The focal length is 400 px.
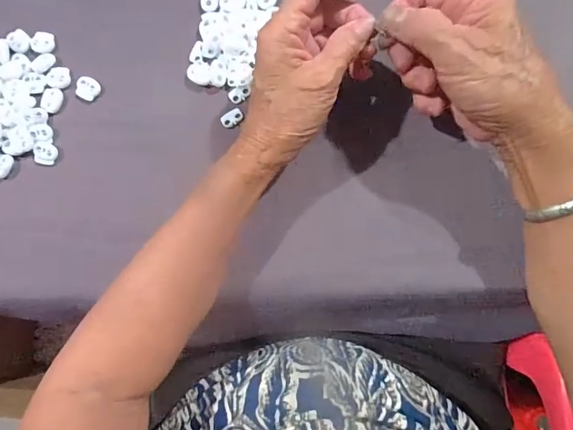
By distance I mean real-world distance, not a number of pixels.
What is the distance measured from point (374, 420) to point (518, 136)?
0.22 m

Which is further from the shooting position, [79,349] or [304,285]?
[304,285]

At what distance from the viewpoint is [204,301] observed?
30.3cm

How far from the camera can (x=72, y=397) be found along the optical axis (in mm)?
255

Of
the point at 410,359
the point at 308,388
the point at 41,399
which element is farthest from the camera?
the point at 410,359

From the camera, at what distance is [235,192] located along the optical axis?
0.901 feet

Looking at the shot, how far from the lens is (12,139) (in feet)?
1.11

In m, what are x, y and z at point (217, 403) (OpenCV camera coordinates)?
(-0.061, 0.164, 0.341)

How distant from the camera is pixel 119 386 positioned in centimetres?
27.0

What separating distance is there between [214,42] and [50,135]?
0.17m

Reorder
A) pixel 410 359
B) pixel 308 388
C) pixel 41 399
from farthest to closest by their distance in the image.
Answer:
pixel 410 359
pixel 308 388
pixel 41 399

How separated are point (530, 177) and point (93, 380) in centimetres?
32.0

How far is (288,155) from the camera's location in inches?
11.14

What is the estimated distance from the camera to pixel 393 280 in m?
0.34

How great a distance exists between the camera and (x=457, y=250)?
32.7cm

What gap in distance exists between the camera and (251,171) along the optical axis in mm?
275

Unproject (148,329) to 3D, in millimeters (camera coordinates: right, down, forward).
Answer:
(-100, 83, 281)

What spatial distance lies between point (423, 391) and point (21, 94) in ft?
1.44

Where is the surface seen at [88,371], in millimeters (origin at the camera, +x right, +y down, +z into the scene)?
(-138, 109, 265)

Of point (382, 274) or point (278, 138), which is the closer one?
point (278, 138)

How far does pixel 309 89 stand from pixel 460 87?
0.09 metres

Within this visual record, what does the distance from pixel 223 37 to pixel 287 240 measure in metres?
0.18
